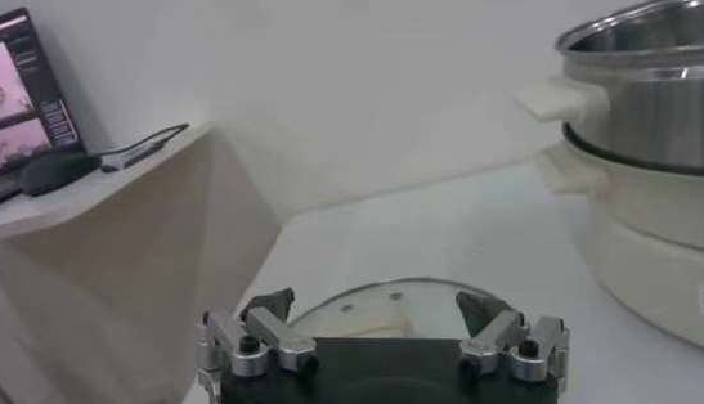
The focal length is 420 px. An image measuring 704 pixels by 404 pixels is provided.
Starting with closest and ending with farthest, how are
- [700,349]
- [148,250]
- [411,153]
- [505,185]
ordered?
[700,349] < [505,185] < [411,153] < [148,250]

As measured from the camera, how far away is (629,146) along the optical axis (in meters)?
0.278

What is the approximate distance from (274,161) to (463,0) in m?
0.405

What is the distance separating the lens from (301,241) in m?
0.679

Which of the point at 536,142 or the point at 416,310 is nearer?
the point at 416,310

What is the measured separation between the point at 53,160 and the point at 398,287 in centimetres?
51.2

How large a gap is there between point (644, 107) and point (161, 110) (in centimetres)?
73.5

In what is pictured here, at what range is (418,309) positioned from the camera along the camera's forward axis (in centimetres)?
44.7

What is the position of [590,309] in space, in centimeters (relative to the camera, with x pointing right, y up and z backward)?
(21.3, -9.6, -37.4)

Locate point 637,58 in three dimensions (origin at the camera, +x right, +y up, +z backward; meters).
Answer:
(0.174, 0.087, -0.250)

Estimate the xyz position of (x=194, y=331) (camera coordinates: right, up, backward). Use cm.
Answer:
(-34.6, -28.5, -94.4)

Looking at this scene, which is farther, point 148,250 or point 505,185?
point 148,250

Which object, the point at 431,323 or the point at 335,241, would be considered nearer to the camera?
the point at 431,323

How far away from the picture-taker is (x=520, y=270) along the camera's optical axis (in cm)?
44.9

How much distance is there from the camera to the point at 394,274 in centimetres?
51.8

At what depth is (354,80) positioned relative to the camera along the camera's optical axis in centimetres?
68.5

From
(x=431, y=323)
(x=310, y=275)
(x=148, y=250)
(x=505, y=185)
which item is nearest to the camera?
(x=431, y=323)

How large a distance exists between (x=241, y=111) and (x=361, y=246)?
0.329m

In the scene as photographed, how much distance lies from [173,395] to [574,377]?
3.261 feet

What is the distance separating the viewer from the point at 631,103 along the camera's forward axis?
0.265m

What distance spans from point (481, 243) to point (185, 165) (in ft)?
1.829

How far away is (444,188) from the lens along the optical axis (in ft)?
2.258

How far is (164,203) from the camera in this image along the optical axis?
0.833m
